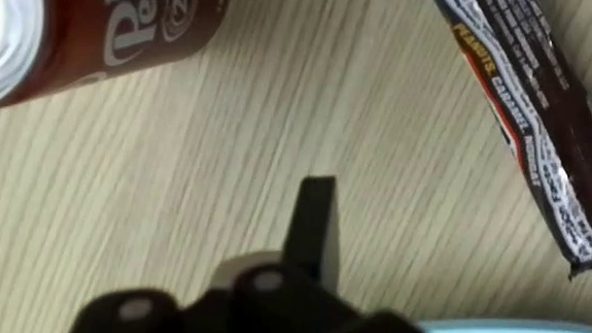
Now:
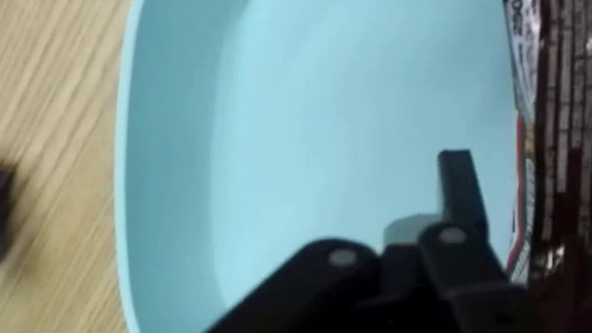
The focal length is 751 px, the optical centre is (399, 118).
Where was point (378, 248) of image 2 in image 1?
out of view
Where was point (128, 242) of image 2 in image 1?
out of view
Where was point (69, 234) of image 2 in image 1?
out of view
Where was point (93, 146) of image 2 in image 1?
out of view
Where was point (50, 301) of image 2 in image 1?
out of view
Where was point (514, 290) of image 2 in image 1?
on the gripper
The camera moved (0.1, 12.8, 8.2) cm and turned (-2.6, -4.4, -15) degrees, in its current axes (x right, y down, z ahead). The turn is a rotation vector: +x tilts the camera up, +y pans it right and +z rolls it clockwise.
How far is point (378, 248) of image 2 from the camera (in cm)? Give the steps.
In image 1: out of view, so can't triangulate
Depth by eye ≈ 22.8 cm
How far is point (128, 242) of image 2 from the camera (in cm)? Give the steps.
In image 1: out of view, so can't triangulate
Depth by eye ≈ 22.1 cm
